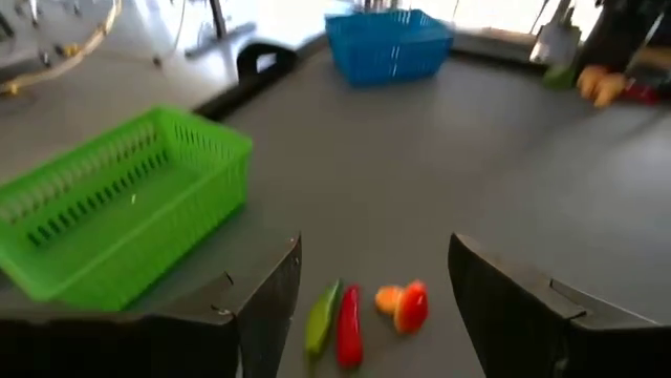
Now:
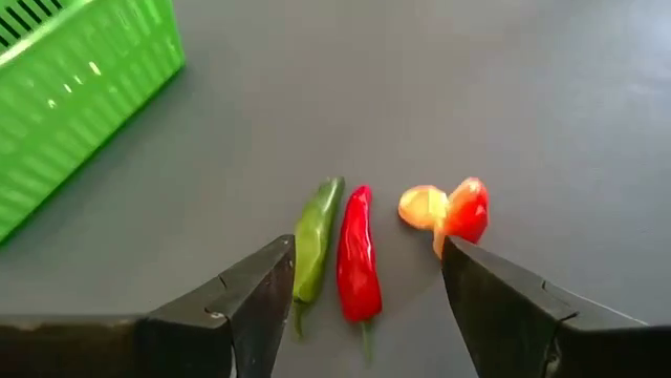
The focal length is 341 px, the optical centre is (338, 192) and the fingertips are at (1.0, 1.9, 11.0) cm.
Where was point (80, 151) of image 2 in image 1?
[170, 261]
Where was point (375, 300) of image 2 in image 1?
[359, 353]
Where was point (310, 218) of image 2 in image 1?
[322, 303]
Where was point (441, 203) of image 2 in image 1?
[399, 295]
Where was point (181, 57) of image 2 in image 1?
[243, 195]
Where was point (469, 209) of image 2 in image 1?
[414, 299]
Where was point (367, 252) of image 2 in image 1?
[355, 325]
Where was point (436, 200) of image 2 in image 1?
[397, 293]
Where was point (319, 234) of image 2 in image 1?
[326, 312]
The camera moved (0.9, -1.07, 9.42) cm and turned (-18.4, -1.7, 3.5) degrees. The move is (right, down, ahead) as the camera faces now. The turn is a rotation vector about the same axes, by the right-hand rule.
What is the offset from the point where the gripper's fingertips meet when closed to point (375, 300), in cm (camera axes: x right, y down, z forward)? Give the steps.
Match in image 1: (359, 353)
Lens distortion: small
Corrected for the turn = (359, 353) rotated by (18.4, 1.7, -3.5) degrees = (373, 232)
Shift in y = 232 - 300 = -68 px
Pixels from centre = 232 - 192 = 40 px
Depth = (focal length * move down - pixels from centre * move ahead) / shift = (341 * (-1.07) - 40 * 9.42) / (-68) = (-364.87 - 376.8) / (-68) = -741.67 / (-68) = 10.9 cm
Right of the camera = (x - centre x) * depth / focal length = (375 - 338) * 10.9 / 341 = 1.2 cm
Down from the camera = (y - centre y) * depth / focal length = (300 - 192) * 10.9 / 341 = 3.5 cm
Offset = (right, down, depth) - fingertips = (1.2, 3.5, 10.9) - (1.0, 1.9, 11.0) = (0.2, 1.6, -0.1) cm
Between the fingers? maybe
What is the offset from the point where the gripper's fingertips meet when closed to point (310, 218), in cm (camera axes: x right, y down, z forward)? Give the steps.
Match in image 1: (322, 303)
Lens distortion: small
Corrected for the turn = (322, 303) rotated by (18.4, 1.7, -3.5) degrees = (336, 190)
Shift in y = 190 - 218 = -28 px
Pixels from centre = 190 - 192 = -2 px
Depth = (focal length * move down - pixels from centre * move ahead) / shift = (341 * (-1.07) - (-2) * 9.42) / (-28) = (-364.87 - (-18.84)) / (-28) = -346.03 / (-28) = 12.4 cm
Right of the camera = (x - centre x) * depth / focal length = (310 - 338) * 12.4 / 341 = -1.0 cm
Down from the camera = (y - centre y) * depth / focal length = (218 - 192) * 12.4 / 341 = 0.9 cm
Offset = (right, down, depth) - fingertips = (-1.0, 0.9, 12.4) - (1.0, 1.9, 11.0) = (-2.0, -1.0, 1.4) cm
Between the fingers? no
